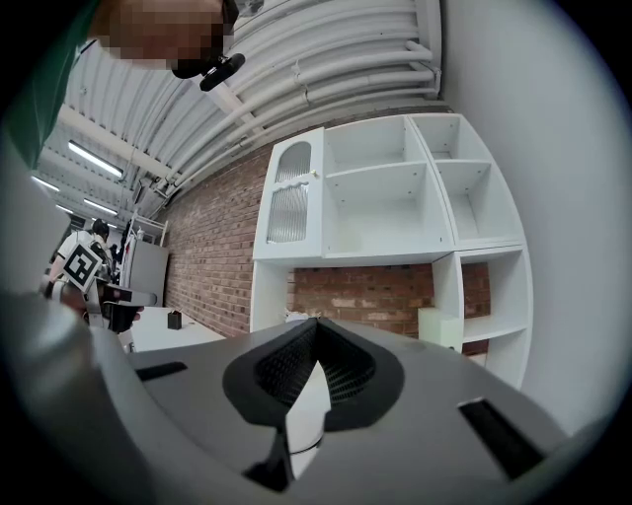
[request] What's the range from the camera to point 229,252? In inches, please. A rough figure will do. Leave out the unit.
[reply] 45
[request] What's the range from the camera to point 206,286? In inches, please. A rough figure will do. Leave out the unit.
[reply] 47
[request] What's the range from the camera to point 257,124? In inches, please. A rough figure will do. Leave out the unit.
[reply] 44
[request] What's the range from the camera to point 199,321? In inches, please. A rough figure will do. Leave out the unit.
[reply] 45
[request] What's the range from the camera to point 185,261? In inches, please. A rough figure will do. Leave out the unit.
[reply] 59
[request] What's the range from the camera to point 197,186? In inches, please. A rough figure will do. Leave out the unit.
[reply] 76
